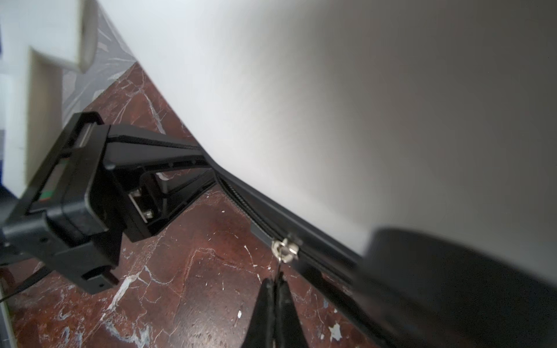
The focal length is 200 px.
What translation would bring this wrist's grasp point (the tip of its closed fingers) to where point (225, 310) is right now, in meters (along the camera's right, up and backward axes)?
(-0.042, -0.067, -0.089)

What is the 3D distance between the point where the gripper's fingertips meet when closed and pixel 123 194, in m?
0.097

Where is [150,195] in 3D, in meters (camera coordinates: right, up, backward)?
(-0.081, -0.012, -0.132)

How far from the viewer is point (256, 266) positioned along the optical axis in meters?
0.194

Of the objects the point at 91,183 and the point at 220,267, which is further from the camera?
the point at 220,267

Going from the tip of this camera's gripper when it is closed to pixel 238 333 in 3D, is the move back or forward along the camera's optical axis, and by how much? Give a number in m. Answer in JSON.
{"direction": "forward", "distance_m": 0.078}

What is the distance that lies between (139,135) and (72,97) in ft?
1.709

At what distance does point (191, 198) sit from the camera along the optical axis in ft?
0.502

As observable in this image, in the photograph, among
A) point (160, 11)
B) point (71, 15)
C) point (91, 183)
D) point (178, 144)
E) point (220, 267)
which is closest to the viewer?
point (160, 11)

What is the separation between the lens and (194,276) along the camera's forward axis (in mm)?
205

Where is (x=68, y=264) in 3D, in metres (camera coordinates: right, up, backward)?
(-0.099, -0.040, -0.095)

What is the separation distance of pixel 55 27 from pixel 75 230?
76mm

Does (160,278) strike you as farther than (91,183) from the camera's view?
Yes

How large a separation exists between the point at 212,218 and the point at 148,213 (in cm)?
9.9

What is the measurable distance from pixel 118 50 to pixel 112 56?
0.063 ft

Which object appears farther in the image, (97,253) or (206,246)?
(206,246)

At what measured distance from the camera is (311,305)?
0.168 metres

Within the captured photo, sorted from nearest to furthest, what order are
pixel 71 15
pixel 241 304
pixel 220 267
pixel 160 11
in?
pixel 160 11 < pixel 71 15 < pixel 241 304 < pixel 220 267

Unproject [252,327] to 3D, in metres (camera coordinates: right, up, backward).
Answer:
(-0.006, -0.047, -0.064)

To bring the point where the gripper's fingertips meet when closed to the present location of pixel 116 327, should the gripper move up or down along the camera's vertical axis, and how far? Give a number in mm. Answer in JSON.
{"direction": "down", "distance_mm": 97}

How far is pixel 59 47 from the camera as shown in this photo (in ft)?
0.241

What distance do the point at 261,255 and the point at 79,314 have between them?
219 millimetres

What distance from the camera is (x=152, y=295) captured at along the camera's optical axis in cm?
20.8

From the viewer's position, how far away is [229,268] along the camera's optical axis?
7.86 inches

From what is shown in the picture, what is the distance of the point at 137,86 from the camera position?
417 mm

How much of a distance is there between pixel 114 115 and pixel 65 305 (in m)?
0.307

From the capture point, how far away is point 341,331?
155 millimetres
